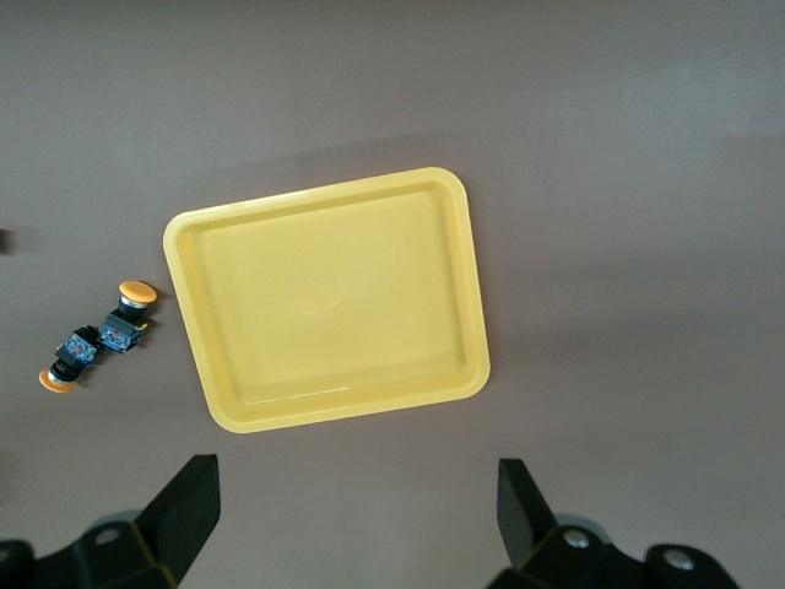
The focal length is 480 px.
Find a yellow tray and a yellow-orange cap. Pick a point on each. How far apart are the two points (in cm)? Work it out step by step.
Yellow tray: at (331, 306), depth ≈ 55.6 cm
Yellow-orange cap: at (140, 293), depth ≈ 53.3 cm
Gap in the image plane ≈ 21.4 cm
Depth gap = 55.6 − 53.3 = 2.3 cm
Distance = √(gap in the image plane² + depth gap²) = √(21.4² + 2.3²) = 21.5 cm
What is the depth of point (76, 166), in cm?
52.5
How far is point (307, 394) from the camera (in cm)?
58.3
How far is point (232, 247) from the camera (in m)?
0.542
